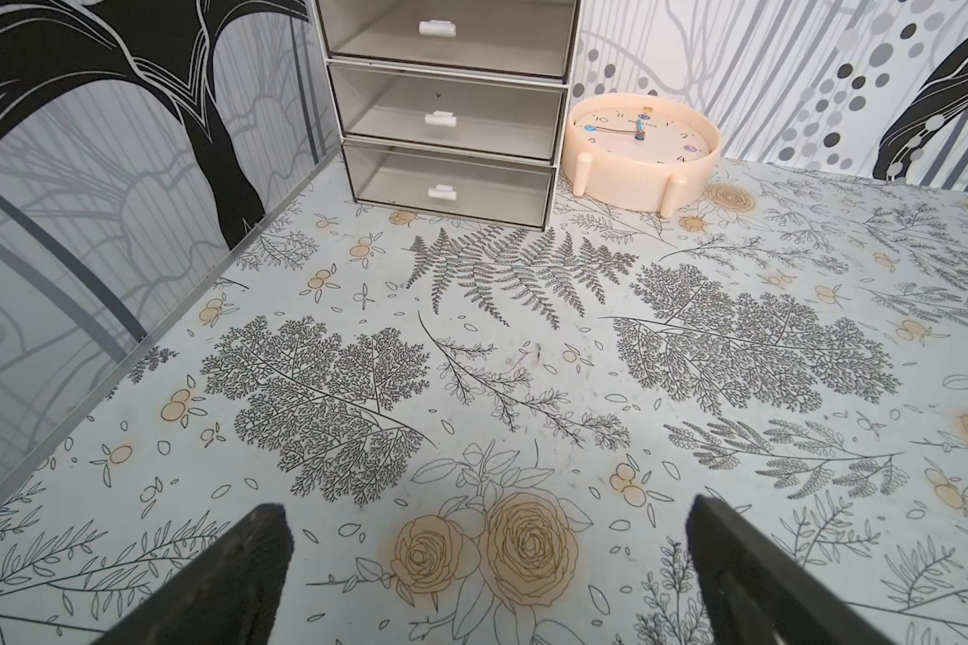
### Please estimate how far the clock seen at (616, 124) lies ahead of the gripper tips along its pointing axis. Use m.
0.328m

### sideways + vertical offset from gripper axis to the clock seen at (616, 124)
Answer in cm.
Right 12.1cm, then up 3.9cm

